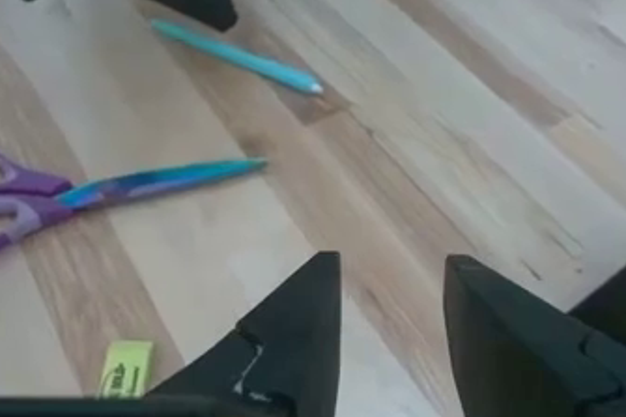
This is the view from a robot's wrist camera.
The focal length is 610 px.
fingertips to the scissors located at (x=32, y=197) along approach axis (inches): 8.2
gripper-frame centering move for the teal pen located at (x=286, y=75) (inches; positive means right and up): (-1.8, -1.2)
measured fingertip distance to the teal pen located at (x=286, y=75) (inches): 12.6
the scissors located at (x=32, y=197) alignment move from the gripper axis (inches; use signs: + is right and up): (-7.0, -2.9)
